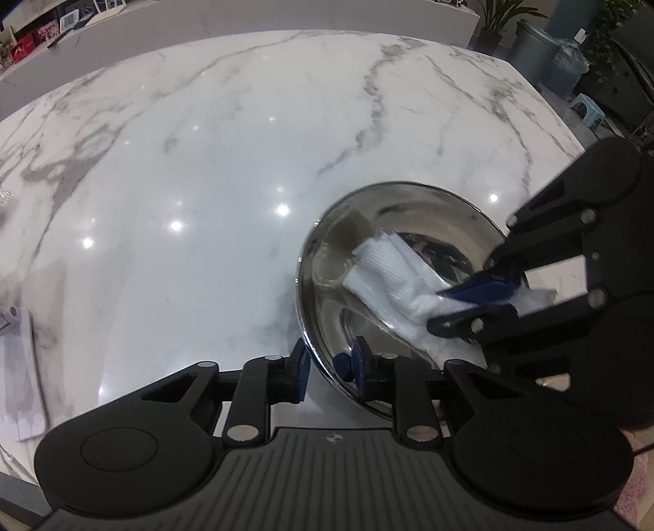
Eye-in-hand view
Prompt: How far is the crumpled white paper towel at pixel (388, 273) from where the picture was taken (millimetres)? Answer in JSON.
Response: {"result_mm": 171}

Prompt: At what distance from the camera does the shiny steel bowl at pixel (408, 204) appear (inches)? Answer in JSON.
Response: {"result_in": 6.7}

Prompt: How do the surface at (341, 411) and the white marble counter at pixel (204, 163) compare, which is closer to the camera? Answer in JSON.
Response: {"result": "surface at (341, 411)"}

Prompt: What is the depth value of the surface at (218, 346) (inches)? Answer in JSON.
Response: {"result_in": 7.0}

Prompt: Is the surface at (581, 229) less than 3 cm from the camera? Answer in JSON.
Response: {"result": false}

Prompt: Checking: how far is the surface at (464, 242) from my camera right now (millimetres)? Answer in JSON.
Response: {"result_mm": 172}

